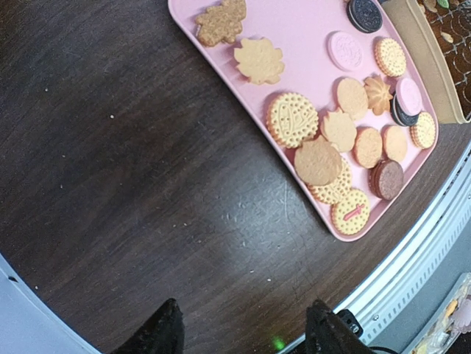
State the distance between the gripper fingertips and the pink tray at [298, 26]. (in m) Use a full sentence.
The straight-line distance between the gripper tips and the pink tray at [298, 26] is 0.237 metres.

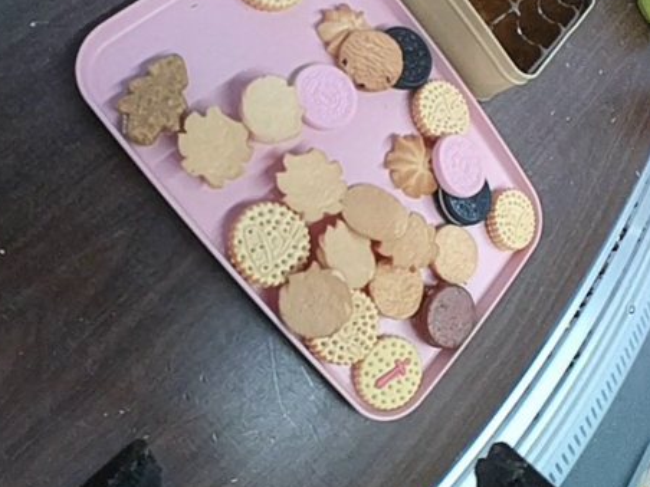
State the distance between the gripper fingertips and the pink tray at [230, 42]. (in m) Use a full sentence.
The straight-line distance between the gripper tips and the pink tray at [230, 42] is 0.258 metres.

